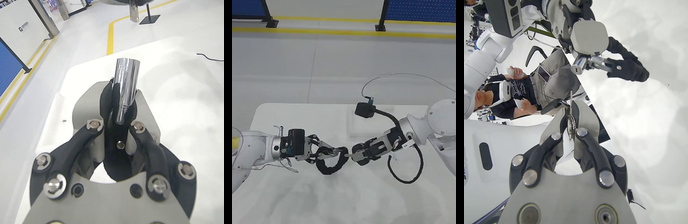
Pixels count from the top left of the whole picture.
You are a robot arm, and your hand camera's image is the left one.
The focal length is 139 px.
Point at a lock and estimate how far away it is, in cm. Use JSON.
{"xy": [125, 89], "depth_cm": 10.7}
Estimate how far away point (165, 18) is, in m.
2.19
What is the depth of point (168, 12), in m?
2.32
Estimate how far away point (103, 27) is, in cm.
288.2
